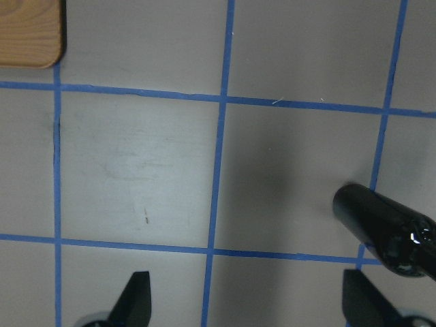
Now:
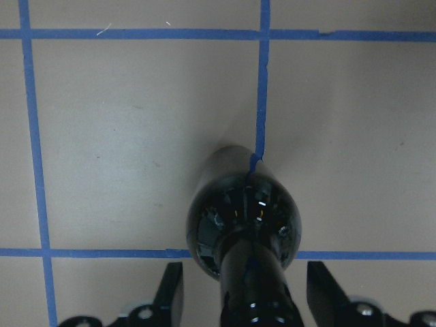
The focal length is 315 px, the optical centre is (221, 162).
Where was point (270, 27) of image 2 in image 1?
[390, 106]
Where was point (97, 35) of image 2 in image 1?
[272, 104]
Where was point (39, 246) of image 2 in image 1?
[205, 247]
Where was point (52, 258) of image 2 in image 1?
[213, 256]
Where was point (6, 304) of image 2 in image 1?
[172, 288]
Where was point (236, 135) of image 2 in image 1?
[357, 177]
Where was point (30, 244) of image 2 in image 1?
[199, 245]
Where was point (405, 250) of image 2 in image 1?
out of view
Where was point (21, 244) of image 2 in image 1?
[192, 244]
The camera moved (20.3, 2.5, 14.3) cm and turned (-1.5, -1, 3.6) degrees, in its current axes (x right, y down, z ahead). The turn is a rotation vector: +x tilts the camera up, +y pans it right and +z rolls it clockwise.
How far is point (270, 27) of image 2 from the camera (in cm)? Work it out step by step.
Same point in image 1: (390, 106)
Lens distortion: small
Corrected for the turn = (390, 106) rotated by (1.5, 1, -3.6) degrees = (394, 86)
Shift in x = 394 − 270 = 124 px
Pixels from centre = 394 − 221 = 173 px
Depth = (focal length × move right − pixels from centre × move ahead) ÷ shift = (315 × 20.3 − 173 × 14.3) ÷ 124 = (6394.5 − 2473.9) ÷ 124 = 3920.6 ÷ 124 = 31.6 cm
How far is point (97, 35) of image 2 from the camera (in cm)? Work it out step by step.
Same point in image 1: (272, 104)
Lens distortion: small
Corrected for the turn = (272, 104) rotated by (1.5, 1, -3.6) degrees = (274, 92)
Shift in x = 274 − 97 = 177 px
Pixels from centre = 274 − 221 = 53 px
Depth = (focal length × move right − pixels from centre × move ahead) ÷ shift = (315 × 20.3 − 53 × 14.3) ÷ 177 = (6394.5 − 757.9) ÷ 177 = 5636.6 ÷ 177 = 31.8 cm
